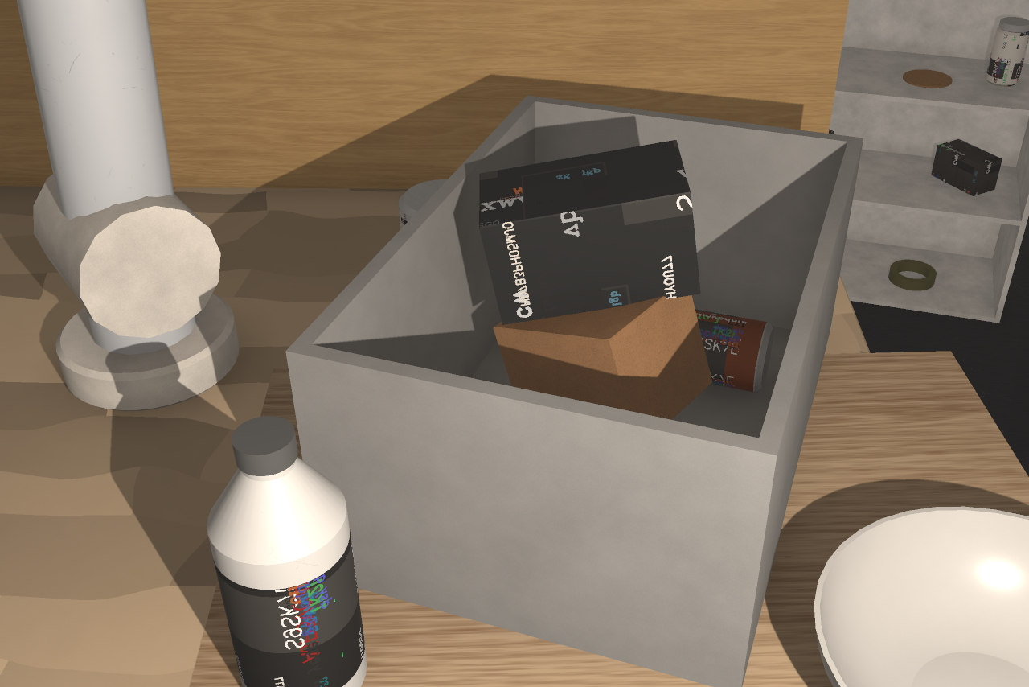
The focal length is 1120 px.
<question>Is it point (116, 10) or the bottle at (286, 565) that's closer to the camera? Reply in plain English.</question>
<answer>Should be the bottle at (286, 565).</answer>
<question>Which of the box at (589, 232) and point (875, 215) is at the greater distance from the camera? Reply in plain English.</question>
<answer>The farther one is point (875, 215).</answer>
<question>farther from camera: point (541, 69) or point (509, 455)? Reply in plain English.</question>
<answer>Point (541, 69), I'd say.</answer>
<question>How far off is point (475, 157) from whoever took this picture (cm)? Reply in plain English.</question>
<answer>Its depth is about 79.4 centimetres.</answer>
